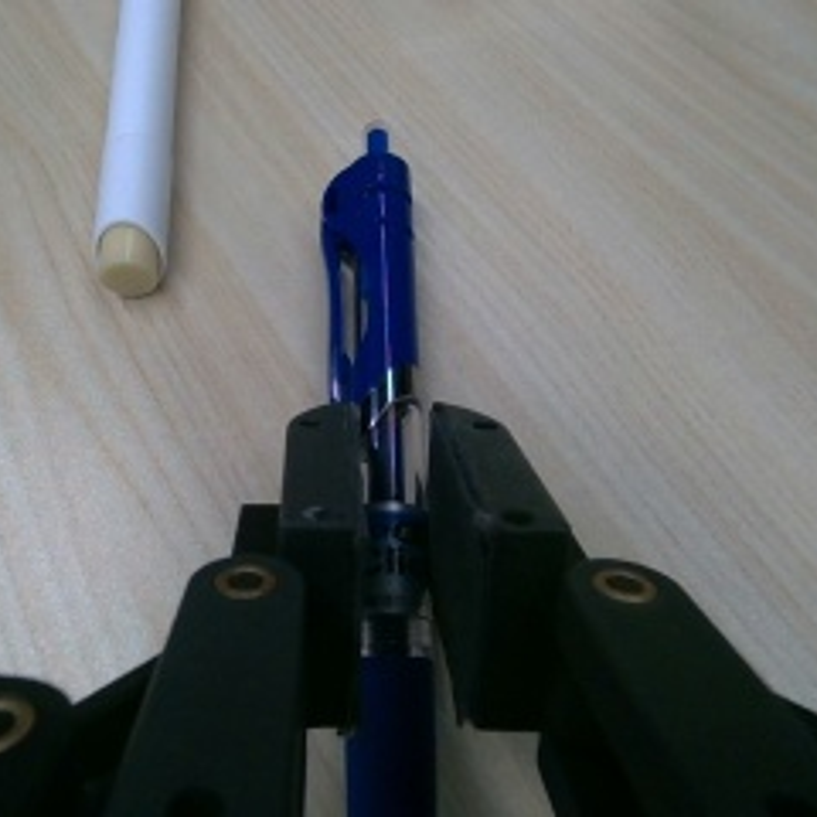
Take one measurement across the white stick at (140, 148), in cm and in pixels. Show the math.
Actual size ≈ 1.2 cm
Edge pixels: (104, 145), (171, 151)
Apparent size = sqrt((171 - 104)^2 + (151 - 145)^2) = 67 px
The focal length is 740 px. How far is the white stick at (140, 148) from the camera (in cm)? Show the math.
Distance from the camera = focal length * actual size / apparent size = 740 * 1.2 / 67 = 13.3 cm
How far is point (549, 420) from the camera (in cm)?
12.0
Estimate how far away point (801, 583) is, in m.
0.107
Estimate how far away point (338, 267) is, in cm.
12.1
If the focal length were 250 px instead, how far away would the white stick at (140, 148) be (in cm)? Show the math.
Distance from the camera = focal length * actual size / apparent size = 250 * 1.2 / 67 = 4.5 cm
